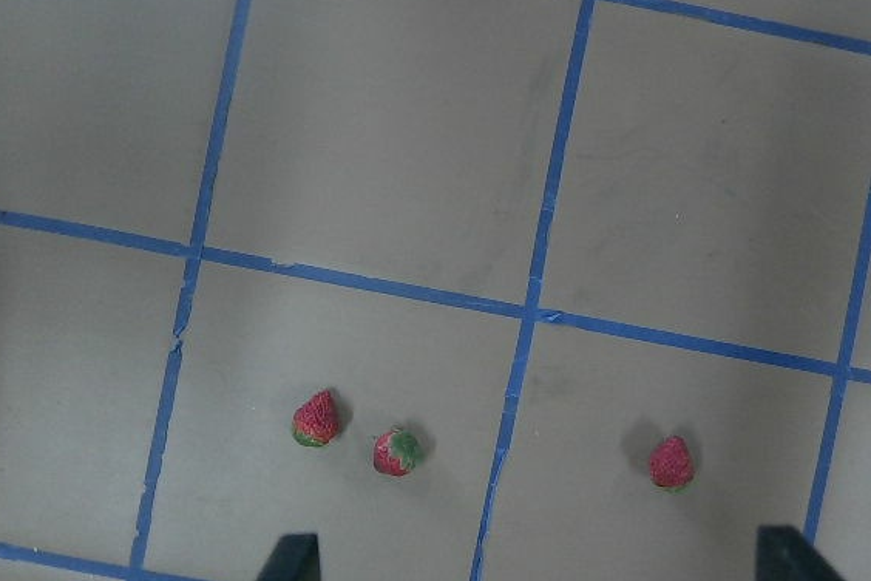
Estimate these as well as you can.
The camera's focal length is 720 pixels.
Question: how far left or right do the fingers have to go to be in line with the strawberry seen at (314, 424)
1. 131 mm left 2. 131 mm right
Answer: 1

Question: What forward advance puts the fingertips level with the strawberry seen at (314, 424)?
1. 332 mm 2. 94 mm 3. 50 mm 4. 176 mm
Answer: 1

